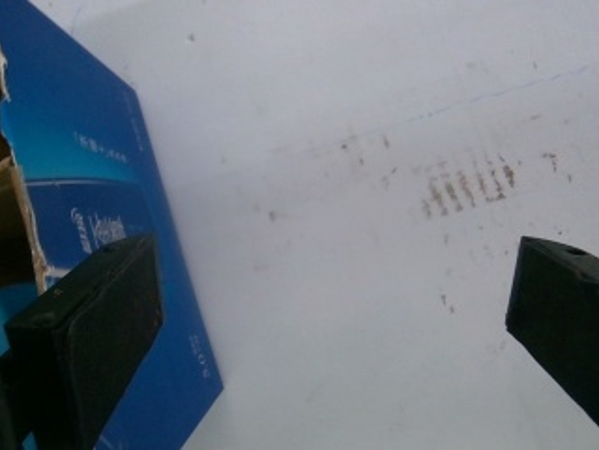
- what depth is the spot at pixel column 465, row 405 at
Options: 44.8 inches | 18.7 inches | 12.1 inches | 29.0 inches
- 12.1 inches
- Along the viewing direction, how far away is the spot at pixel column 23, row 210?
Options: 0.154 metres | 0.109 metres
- 0.154 metres
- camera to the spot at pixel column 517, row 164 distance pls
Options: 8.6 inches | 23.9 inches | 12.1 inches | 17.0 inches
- 12.1 inches
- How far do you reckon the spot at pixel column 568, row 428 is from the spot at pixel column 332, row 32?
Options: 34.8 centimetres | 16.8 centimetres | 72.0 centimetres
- 34.8 centimetres
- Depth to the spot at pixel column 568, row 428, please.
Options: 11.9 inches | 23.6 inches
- 11.9 inches
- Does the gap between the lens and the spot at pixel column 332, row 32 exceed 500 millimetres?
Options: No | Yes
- No
